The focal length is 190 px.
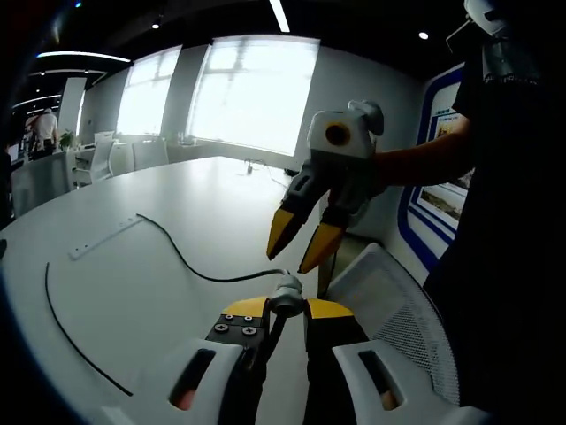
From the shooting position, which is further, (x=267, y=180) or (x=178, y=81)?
(x=178, y=81)

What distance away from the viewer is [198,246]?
0.455 meters

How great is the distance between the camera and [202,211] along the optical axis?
25.69 inches

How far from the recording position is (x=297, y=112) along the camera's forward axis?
2118mm

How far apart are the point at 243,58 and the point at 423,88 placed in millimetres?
2529

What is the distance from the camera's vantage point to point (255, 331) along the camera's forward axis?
7.0cm

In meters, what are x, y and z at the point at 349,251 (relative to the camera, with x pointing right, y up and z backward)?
(0.782, -0.469, -2.184)

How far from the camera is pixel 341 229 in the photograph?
163 mm

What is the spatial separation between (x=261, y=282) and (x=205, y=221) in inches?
12.49

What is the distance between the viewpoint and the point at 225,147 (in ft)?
8.039

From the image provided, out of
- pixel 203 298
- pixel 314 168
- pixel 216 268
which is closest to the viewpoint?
pixel 314 168

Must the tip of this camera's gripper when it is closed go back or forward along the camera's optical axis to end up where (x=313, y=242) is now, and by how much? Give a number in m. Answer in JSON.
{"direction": "forward", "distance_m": 0.044}

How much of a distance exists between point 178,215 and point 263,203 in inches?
16.06

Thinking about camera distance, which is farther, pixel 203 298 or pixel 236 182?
pixel 236 182

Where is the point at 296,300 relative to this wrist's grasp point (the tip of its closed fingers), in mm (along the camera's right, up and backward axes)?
(3, 6, 10)

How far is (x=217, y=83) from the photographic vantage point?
221.2 centimetres

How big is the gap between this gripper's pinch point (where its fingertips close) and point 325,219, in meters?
0.085

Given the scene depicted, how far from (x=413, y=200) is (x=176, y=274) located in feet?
7.119

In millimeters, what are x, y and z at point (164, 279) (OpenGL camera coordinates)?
(-259, -138, -316)

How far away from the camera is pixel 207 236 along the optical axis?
0.512m

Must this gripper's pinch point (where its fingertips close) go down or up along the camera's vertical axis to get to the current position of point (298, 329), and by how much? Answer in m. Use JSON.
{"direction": "down", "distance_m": 0.153}

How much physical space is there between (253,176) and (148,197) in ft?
2.718

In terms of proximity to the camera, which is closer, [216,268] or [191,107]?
[216,268]

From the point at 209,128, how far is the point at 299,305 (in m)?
2.990

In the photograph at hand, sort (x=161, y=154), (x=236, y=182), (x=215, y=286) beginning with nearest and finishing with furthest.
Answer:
(x=215, y=286)
(x=236, y=182)
(x=161, y=154)

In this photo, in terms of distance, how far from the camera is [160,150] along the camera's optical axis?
1.606 m

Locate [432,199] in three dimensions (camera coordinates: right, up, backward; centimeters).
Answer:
(140.5, 13.7, -140.0)
